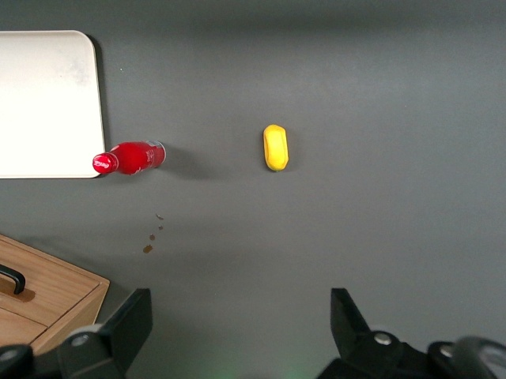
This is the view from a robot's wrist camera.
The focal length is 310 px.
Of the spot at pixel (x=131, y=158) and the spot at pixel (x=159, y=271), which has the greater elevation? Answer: It's the spot at pixel (x=131, y=158).
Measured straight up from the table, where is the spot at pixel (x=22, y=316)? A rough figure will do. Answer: Its height is 17 centimeters.
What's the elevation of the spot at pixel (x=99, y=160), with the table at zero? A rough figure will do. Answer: It's 18 centimeters up.
